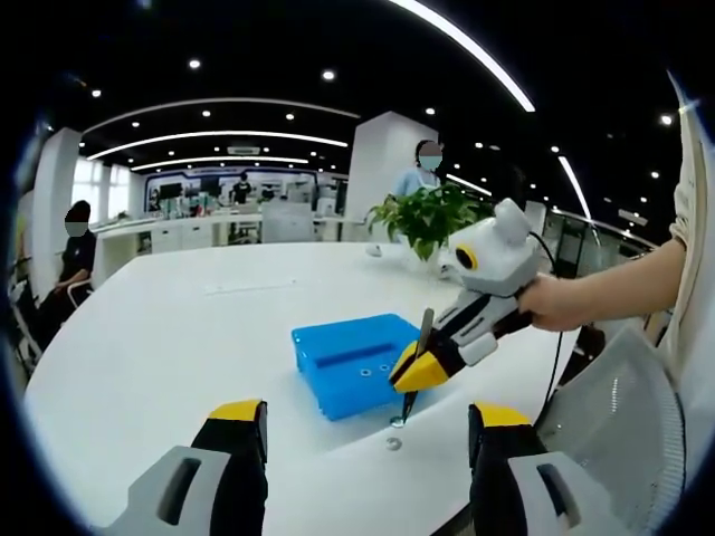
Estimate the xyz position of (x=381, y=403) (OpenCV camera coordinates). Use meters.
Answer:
(0.013, 0.132, 0.253)

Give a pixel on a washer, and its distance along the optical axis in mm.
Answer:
(398, 423), 228 mm

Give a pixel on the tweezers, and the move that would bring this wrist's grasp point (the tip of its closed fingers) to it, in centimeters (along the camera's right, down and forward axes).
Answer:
(425, 329), offset (4.7, -2.2, 9.5)

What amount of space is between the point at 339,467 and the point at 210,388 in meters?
0.18

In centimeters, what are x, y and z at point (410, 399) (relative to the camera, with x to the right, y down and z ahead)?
(3.9, 10.6, 21.0)

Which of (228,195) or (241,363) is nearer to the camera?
(241,363)

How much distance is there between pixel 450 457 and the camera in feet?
0.60

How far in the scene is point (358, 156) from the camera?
3.43m

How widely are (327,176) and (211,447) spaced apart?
17.831ft

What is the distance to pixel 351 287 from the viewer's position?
62.1 cm

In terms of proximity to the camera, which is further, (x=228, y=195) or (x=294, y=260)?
(x=228, y=195)

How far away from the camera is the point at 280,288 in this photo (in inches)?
21.75

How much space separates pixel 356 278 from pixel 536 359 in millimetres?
524

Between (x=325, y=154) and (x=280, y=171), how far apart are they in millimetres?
1055

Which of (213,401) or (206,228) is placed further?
(206,228)

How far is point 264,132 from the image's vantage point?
11.620 feet

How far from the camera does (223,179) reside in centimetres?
402.4

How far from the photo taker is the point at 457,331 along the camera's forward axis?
218mm

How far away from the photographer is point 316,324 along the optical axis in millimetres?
419
